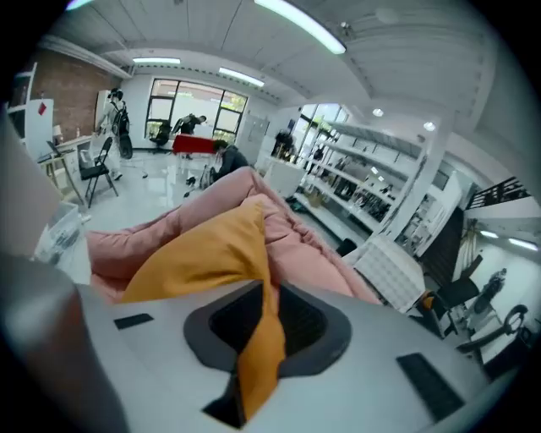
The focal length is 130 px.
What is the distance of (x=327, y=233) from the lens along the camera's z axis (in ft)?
6.756

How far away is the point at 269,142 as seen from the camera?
4.369 metres

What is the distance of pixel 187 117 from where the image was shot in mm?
2548

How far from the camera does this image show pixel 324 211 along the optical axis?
2429 millimetres

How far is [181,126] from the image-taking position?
103.87 inches

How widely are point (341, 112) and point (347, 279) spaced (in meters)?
7.094

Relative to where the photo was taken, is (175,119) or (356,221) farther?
(175,119)

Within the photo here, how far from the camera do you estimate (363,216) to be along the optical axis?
5.822ft

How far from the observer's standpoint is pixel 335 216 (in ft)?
7.999

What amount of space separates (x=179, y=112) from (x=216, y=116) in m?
1.264

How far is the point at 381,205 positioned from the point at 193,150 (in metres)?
3.593

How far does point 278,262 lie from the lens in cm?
20.3

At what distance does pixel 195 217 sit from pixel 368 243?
1.160 meters

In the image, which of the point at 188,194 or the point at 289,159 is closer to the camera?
the point at 188,194

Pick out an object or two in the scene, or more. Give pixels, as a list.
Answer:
- orange cushion (203, 250)

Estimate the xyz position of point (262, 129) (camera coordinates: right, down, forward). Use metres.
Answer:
(-0.338, -3.071, 3.985)

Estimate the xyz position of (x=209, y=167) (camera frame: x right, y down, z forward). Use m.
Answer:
(-1.009, -0.793, 1.863)

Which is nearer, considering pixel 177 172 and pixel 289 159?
pixel 177 172
